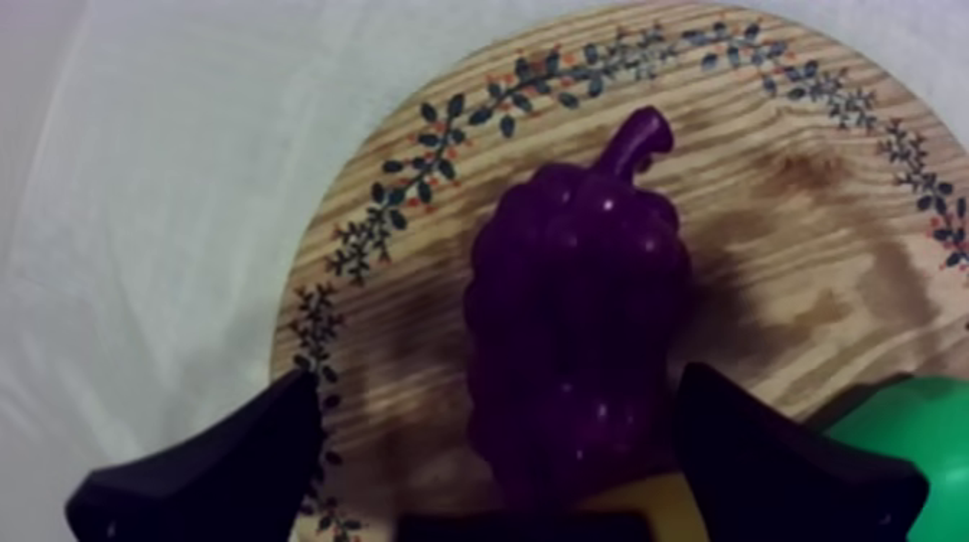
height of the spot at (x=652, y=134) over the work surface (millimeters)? 30
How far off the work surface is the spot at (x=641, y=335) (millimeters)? 51
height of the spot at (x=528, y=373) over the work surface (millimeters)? 50
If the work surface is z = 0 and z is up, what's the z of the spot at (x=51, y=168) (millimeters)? 0
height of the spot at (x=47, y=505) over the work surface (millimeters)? 0
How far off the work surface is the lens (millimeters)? 205
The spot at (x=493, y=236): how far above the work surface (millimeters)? 45
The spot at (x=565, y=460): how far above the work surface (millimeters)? 51
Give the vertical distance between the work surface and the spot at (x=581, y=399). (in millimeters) 52
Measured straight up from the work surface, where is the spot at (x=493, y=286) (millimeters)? 48
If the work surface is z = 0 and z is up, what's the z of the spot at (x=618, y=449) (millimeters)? 51
